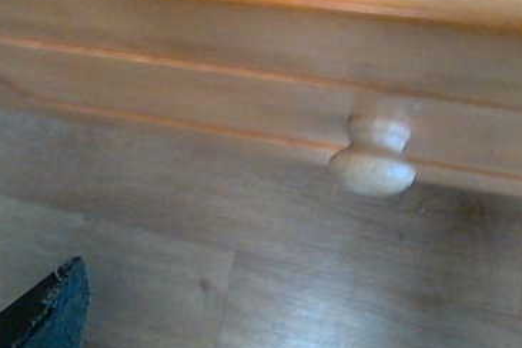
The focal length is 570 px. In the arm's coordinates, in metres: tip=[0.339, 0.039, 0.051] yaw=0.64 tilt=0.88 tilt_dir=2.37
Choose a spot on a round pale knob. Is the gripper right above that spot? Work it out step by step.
Round pale knob: pixel (371, 167)
Where the gripper would land: (361, 333)
Gap right in the picture ≈ 0.013 m
Gap up in the picture ≈ 0.035 m
Picture right, in the arm's axes = (cos(yaw), sin(yaw)) = (cos(0.64), sin(0.64)) = (0.802, 0.597)
Picture up, in the arm's axes = (-sin(yaw), cos(yaw)) = (-0.597, 0.802)
Move = gap right · picture right + gap up · picture up = 0.013 · (0.802, 0.597) + 0.035 · (-0.597, 0.802) = (-0.010, 0.036) m
Goal = tip + move = (0.339, 0.039) + (-0.010, 0.036) = (0.329, 0.075) m
Length of the move = √((-0.010)² + 0.036²) = 0.037 m
Lined up (within 0.02 m)? 0.037 ≥ 0.02, so no
